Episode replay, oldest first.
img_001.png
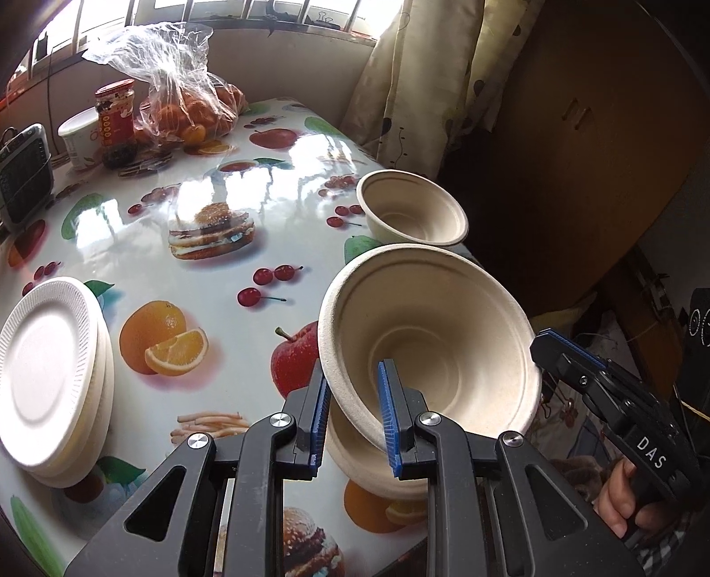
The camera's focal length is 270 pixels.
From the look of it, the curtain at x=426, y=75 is 410 mm from the camera.
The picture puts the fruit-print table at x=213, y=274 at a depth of 223 mm.
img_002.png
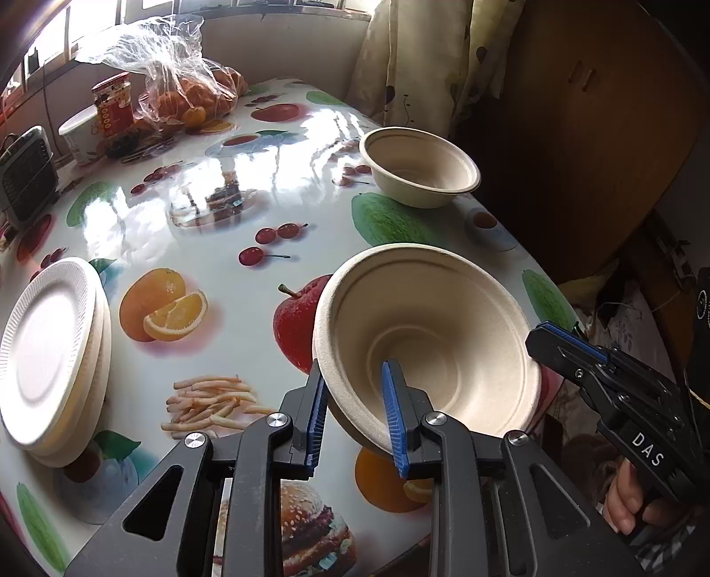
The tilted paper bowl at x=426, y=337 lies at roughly 177 mm from the camera.
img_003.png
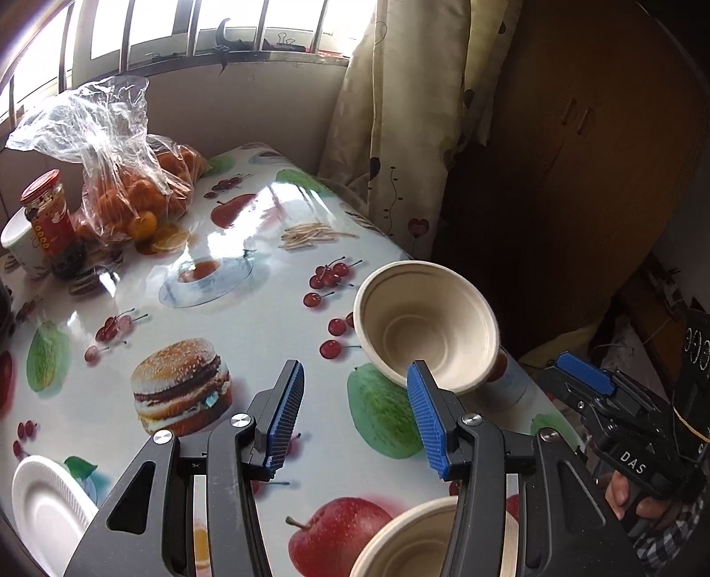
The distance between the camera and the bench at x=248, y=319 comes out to 245 mm.
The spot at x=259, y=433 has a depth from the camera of 74 mm.
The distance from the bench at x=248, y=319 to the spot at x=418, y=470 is 203 mm.
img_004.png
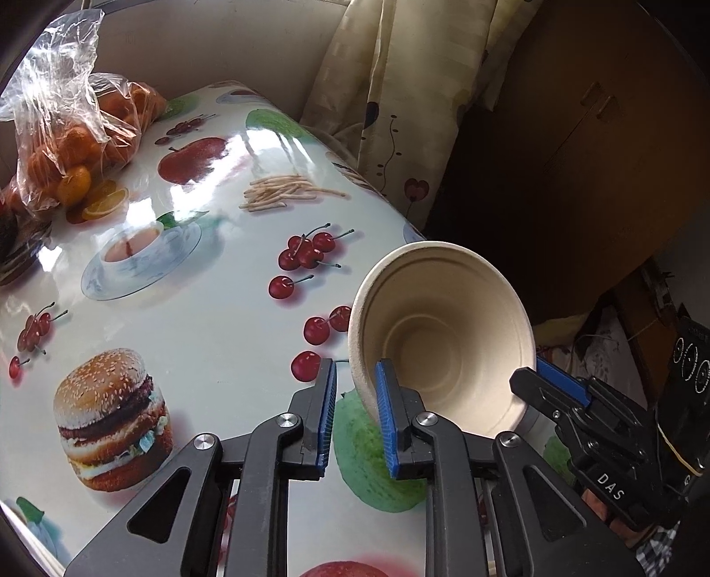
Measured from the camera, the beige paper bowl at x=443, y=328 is 182 mm away.
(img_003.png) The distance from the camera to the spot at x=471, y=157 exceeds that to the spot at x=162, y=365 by 576 mm.
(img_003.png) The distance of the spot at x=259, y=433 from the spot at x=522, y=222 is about 906 mm.
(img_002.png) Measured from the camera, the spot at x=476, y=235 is 274 mm away.
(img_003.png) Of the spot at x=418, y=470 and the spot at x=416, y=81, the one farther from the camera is the spot at x=416, y=81.
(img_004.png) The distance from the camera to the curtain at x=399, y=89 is 301 mm.
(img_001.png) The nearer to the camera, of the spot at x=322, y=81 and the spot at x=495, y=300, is the spot at x=495, y=300.
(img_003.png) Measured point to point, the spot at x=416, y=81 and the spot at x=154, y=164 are 420 mm apart.
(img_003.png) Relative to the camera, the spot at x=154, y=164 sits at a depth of 253 mm.
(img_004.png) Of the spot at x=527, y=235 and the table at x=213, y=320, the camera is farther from the spot at x=527, y=235.
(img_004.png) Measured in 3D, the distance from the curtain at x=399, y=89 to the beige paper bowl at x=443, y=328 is 339 mm.
